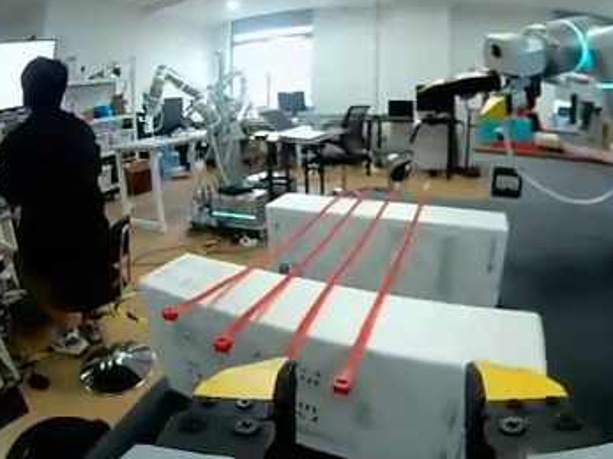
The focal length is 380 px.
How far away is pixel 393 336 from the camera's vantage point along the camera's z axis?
0.643 ft

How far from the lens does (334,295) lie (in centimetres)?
24.5

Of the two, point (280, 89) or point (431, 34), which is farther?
point (280, 89)

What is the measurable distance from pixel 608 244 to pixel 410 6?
16.757 ft

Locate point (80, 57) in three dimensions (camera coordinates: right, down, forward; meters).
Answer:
(-2.953, -2.002, 3.691)

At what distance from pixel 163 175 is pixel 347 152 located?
3247 millimetres

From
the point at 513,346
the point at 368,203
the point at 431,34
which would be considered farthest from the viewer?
the point at 431,34

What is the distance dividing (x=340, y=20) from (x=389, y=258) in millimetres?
5536

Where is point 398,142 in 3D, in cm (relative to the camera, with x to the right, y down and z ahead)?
(126.5, -122.4, 501.1)

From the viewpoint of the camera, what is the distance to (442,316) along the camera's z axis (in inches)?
8.20

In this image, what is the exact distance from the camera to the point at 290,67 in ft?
18.243

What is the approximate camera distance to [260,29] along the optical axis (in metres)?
5.559

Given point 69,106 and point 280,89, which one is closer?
point 69,106

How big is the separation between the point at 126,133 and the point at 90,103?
661 mm

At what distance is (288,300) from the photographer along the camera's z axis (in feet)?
0.791

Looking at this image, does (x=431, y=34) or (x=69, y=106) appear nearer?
(x=69, y=106)

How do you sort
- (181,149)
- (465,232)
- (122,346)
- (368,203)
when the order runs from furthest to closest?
(181,149)
(122,346)
(368,203)
(465,232)

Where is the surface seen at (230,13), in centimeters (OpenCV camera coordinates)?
(-136.3, -335.1, 515.9)

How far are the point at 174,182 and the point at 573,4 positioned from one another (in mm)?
5945

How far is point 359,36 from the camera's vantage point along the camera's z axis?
193.71 inches

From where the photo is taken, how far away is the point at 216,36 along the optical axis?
5898 millimetres

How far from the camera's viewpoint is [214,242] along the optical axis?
280.7cm

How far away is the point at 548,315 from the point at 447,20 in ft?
16.896
